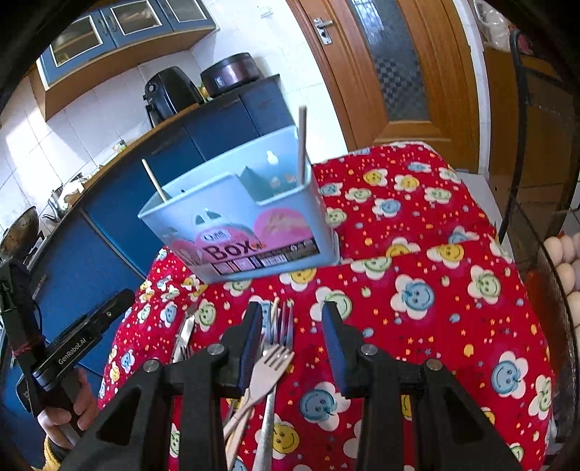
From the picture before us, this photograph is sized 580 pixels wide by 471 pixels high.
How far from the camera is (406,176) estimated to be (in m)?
0.287

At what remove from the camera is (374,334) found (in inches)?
6.45

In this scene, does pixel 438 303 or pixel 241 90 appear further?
pixel 241 90

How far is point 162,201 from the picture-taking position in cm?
24.7

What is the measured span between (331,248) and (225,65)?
1200 mm

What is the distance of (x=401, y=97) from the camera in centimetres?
89.1

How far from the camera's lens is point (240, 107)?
2.875 ft

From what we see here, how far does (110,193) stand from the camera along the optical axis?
47.2cm

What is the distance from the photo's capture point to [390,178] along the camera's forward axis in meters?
0.301

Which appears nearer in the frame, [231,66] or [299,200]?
[299,200]

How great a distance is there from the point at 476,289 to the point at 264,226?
202mm

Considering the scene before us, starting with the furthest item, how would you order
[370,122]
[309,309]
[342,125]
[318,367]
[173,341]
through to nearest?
[342,125], [370,122], [173,341], [309,309], [318,367]

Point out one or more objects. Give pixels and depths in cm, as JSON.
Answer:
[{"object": "light blue utensil box", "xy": [247, 217], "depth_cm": 19.1}, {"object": "red smiley-flower cloth", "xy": [417, 254], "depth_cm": 18.5}, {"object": "metal fork", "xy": [286, 326], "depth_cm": 20.4}, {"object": "wooden fork", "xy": [276, 362], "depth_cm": 17.3}]

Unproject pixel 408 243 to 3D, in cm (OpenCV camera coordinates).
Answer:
(12.5, -0.9, 21.3)

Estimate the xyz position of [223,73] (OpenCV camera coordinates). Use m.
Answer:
(-0.358, -0.942, 0.855)

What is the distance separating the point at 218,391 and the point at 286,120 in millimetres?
1429

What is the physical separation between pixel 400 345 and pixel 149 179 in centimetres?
75.7

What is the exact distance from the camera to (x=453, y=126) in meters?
0.852
